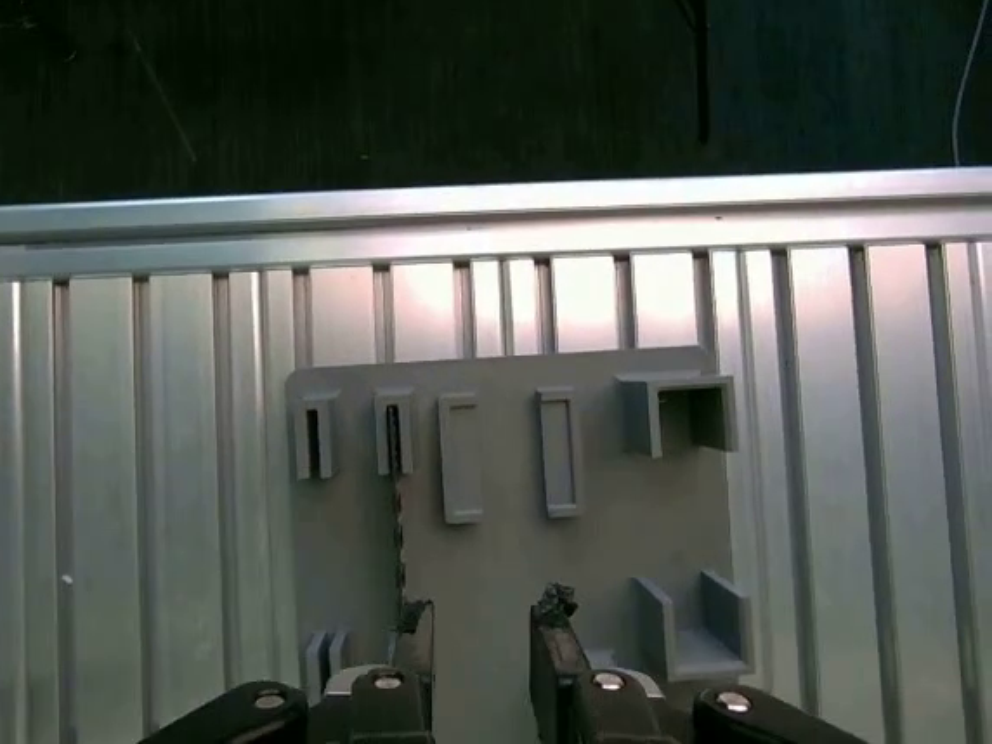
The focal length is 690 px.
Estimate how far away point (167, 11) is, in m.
1.152
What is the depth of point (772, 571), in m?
0.330
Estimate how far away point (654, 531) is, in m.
0.325
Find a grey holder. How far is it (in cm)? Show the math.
Position in the image: (677, 649)
Opposite edges: (637, 631), (747, 621)
Apparent size = √((747 − 637)² + (631 − 621)²) = 110 px
Real size ≈ 4.9 cm
Depth = focal length × real size / apparent size = 690 × 4.9 / 110 = 30.7 cm
